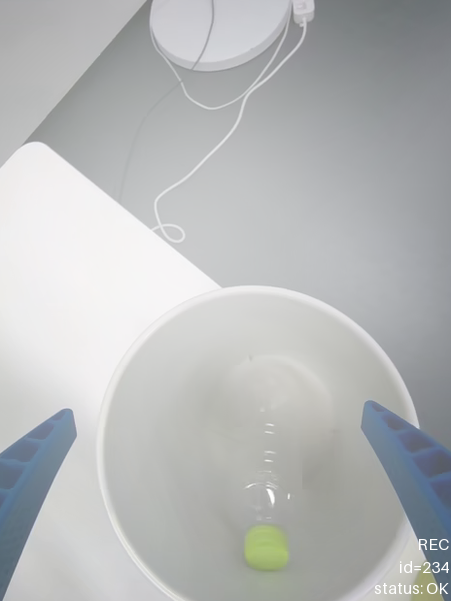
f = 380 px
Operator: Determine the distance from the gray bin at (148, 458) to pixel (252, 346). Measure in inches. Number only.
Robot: 6.2
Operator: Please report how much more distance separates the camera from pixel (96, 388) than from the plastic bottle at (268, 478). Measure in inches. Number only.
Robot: 3.8
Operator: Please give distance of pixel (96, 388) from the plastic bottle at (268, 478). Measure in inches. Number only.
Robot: 10.0
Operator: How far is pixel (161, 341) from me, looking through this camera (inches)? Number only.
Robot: 11.3
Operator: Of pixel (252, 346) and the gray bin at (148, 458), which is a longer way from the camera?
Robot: pixel (252, 346)
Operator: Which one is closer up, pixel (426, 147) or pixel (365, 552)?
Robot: pixel (365, 552)
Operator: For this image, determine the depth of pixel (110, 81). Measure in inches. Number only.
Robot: 64.8
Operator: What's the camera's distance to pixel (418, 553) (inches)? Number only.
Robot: 15.9
